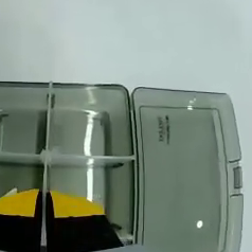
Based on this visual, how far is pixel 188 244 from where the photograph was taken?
17.1cm

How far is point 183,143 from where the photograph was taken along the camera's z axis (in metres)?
0.190

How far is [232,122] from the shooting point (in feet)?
0.680

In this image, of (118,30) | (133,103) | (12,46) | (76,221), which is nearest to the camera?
(76,221)

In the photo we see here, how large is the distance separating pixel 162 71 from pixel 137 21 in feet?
0.230

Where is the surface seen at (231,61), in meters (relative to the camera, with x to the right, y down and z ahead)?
(0.153, -0.079, 0.279)

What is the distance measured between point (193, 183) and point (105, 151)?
8.3 cm

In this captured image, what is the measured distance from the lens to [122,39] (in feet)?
0.769

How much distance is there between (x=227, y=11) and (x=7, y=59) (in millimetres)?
348

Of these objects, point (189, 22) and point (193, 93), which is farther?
point (189, 22)

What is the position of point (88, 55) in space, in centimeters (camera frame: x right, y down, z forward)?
(-3.6, -7.1, 21.6)

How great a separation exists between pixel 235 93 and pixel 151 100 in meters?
0.147

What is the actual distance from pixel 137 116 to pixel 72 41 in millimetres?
109

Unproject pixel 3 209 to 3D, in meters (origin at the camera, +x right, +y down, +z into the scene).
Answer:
(-0.048, 0.037, 0.080)

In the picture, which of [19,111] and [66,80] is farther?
[66,80]

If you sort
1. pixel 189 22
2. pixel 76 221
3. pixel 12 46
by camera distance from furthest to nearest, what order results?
pixel 189 22
pixel 12 46
pixel 76 221

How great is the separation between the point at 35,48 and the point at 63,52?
29 millimetres

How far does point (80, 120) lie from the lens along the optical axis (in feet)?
0.632

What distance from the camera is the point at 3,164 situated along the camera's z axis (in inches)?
6.40

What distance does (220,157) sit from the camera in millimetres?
201

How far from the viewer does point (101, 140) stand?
19.4 centimetres

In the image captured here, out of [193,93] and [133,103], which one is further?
[193,93]

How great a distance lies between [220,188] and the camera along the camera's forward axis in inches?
7.65
